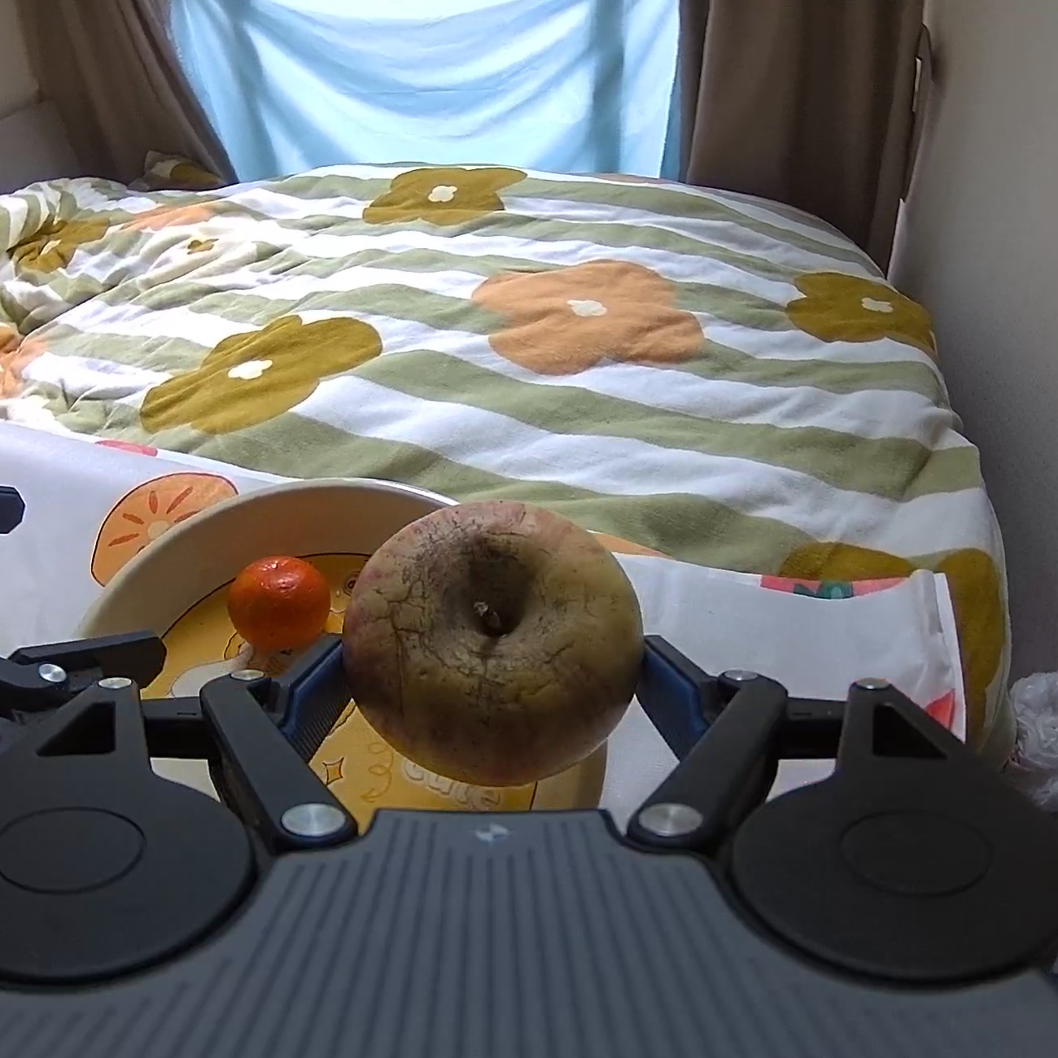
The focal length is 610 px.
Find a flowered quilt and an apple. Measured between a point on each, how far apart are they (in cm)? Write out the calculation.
Flowered quilt: at (691, 373), depth ≈ 62.3 cm
Apple: at (491, 640), depth ≈ 11.4 cm
Gap in the image plane ≈ 27.4 cm
Depth gap = 62.3 − 11.4 = 50.9 cm
Total distance = √(gap in the image plane² + depth gap²) = √(27.4² + 50.9²) = 57.8 cm
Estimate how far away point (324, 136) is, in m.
1.323
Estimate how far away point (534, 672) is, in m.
0.108
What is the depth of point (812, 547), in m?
0.450
